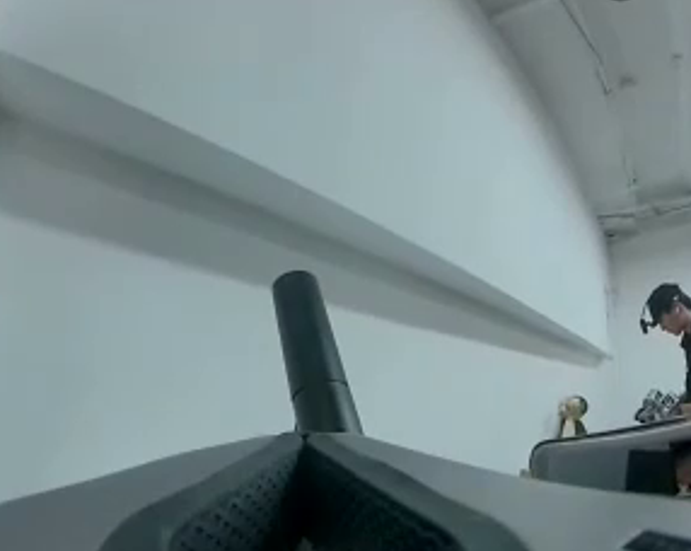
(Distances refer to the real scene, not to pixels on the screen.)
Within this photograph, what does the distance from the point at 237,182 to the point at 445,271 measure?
0.662 metres

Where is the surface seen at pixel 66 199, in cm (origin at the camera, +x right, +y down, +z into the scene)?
(-41.8, -11.2, 45.0)

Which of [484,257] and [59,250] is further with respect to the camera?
[484,257]

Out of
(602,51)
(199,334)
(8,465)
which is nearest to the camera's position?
(8,465)

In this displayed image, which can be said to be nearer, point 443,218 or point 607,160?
point 443,218

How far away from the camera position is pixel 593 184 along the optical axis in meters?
3.231

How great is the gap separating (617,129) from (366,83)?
109.00 inches

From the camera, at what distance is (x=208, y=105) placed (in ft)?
1.541

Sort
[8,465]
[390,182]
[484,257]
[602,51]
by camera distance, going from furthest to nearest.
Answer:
1. [602,51]
2. [484,257]
3. [390,182]
4. [8,465]

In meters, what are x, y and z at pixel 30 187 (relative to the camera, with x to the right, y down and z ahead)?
(-0.458, -0.126, 0.410)

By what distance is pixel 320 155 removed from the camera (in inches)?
24.69

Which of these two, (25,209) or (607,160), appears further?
(607,160)

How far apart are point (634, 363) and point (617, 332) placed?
1.431ft

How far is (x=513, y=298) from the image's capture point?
1.303 meters

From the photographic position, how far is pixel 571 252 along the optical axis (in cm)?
224.0

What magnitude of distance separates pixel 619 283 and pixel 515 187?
3.782 m

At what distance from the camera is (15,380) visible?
376mm

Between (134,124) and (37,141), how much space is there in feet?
0.570

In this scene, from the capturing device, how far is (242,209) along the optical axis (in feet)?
2.245

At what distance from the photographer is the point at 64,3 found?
31.4 centimetres

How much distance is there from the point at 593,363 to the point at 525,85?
2.864 metres

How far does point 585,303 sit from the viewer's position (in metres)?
2.518

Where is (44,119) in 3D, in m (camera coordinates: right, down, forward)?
(-0.441, -0.230, 0.406)
